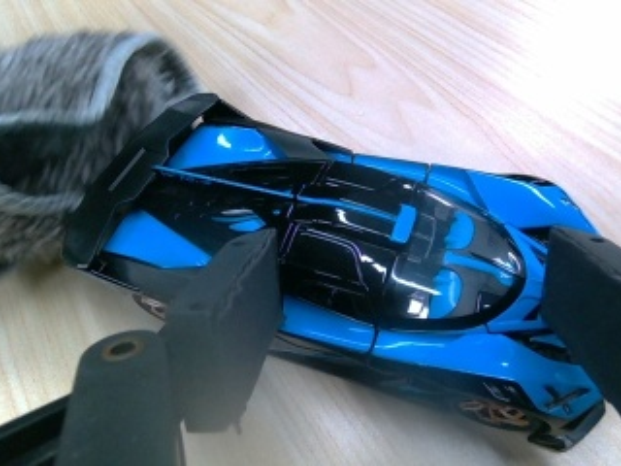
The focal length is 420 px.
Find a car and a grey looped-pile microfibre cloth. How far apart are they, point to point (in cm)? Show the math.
Car: at (412, 237), depth ≈ 10.4 cm
Grey looped-pile microfibre cloth: at (65, 92), depth ≈ 11.7 cm
Gap in the image plane ≈ 10.4 cm
Depth gap = 11.7 − 10.4 = 1.3 cm
Distance = √(gap in the image plane² + depth gap²) = √(10.4² + 1.3²) = 10.5 cm
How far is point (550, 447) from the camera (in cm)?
10.1
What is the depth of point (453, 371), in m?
0.093
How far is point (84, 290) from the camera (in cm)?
13.8
